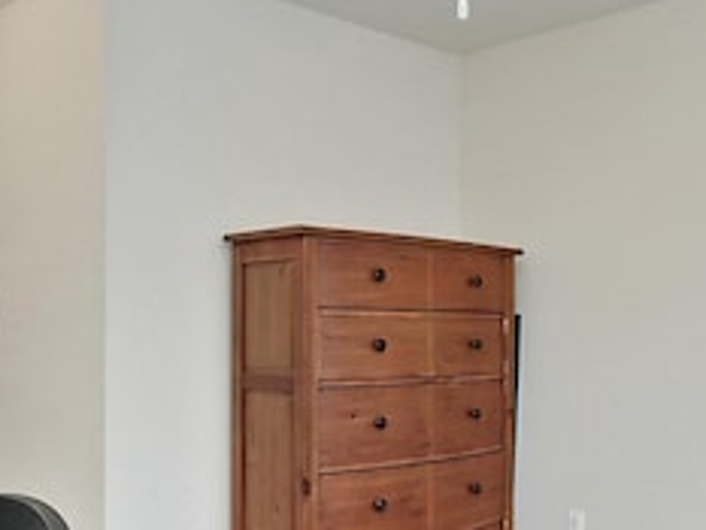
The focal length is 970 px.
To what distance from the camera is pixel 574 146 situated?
391cm

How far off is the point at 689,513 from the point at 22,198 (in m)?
2.72

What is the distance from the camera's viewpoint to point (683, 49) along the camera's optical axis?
3.51m

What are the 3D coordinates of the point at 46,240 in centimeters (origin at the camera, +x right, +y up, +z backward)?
(-105, 7, -370)

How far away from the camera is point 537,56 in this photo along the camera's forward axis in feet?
13.5

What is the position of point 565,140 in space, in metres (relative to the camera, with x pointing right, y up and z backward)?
(0.89, 0.51, -3.95)

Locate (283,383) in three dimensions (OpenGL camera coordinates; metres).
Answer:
(-0.22, -0.41, -3.39)

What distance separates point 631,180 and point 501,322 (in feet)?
2.54

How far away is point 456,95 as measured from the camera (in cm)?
447

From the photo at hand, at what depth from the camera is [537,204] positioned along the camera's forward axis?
13.3 ft

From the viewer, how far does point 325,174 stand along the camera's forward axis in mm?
3987

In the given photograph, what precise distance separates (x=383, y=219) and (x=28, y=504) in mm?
3032

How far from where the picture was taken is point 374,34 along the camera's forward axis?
416cm

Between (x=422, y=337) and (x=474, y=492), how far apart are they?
0.67m

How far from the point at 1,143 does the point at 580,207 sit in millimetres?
2252

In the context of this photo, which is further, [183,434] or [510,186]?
[510,186]

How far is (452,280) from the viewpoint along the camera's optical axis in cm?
371

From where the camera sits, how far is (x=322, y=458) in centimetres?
327

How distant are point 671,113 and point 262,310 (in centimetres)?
167
